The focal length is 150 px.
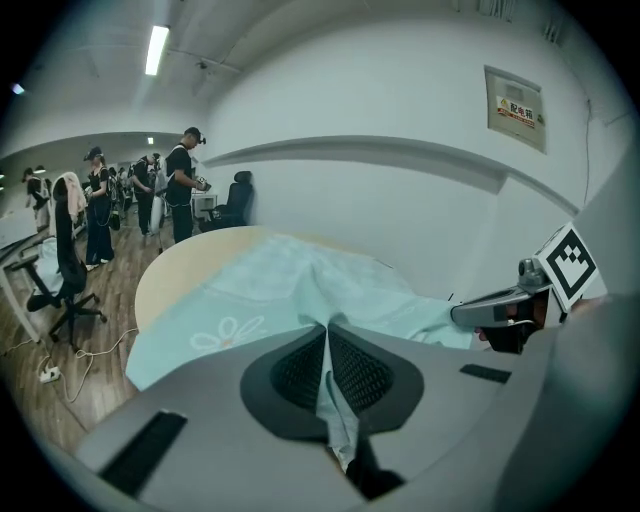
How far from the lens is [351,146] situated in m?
1.048

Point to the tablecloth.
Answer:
(291, 291)

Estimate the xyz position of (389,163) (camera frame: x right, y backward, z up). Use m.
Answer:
(0.490, -0.932, 0.650)

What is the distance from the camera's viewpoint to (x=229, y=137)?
174.5cm

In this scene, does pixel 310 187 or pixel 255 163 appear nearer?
pixel 310 187

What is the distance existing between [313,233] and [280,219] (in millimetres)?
487

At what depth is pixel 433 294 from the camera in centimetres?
95.1

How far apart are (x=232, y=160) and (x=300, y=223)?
5.987ft

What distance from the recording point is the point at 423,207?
2.895ft

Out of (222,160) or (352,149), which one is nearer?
(352,149)

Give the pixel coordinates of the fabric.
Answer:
(335,401)

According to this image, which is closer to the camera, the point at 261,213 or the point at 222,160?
the point at 261,213

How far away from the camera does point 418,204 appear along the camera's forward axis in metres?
0.897

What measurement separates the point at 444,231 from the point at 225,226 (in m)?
2.198

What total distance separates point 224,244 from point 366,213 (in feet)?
3.193

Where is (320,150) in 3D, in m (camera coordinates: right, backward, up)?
(-0.005, -1.199, 0.931)

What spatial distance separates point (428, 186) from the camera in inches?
32.72

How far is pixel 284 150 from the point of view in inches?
55.92

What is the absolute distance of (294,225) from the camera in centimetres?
156.1
